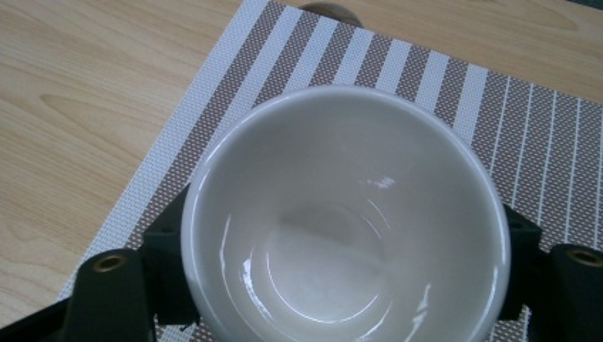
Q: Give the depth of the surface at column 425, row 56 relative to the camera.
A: The camera is separated from the surface at column 425, row 56 by 18.1 cm.
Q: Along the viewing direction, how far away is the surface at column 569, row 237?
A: Measured from the camera, the surface at column 569, row 237 is 14.7 cm away.
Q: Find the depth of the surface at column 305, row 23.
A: Relative to the camera, the surface at column 305, row 23 sits at a depth of 18.8 cm.
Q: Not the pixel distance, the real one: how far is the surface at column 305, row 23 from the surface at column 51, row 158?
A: The 3D distance between the surface at column 305, row 23 and the surface at column 51, row 158 comes to 15.7 cm.
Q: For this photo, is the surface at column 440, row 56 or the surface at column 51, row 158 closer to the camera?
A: Comparing the surface at column 440, row 56 and the surface at column 51, row 158, the smaller distance from the camera belongs to the surface at column 51, row 158.
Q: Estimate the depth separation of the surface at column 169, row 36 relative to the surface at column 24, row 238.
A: The surface at column 169, row 36 is farther from the camera than the surface at column 24, row 238 by 4.1 cm.
